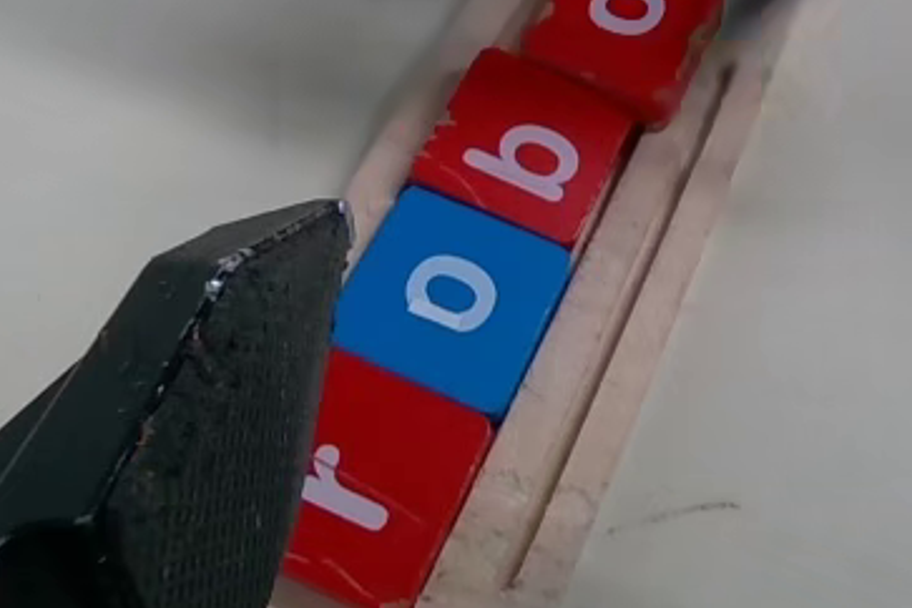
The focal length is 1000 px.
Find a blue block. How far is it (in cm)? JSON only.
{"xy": [453, 292], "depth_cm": 15.8}
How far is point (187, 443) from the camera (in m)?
0.067
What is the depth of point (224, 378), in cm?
7.3
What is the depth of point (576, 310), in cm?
16.3
